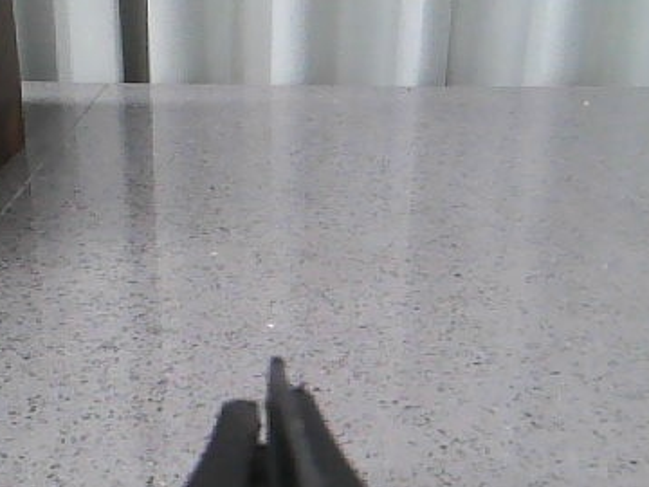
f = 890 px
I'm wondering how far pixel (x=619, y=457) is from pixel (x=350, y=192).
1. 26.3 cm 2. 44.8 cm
1.

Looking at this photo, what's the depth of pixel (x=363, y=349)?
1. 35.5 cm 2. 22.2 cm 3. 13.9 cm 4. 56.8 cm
1.

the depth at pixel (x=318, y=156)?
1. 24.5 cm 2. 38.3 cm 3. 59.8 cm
3.

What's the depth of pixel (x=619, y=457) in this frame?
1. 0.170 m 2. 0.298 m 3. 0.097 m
2.

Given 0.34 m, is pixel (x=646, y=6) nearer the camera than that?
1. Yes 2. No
2.

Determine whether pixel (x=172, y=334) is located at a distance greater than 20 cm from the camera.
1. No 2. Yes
2.

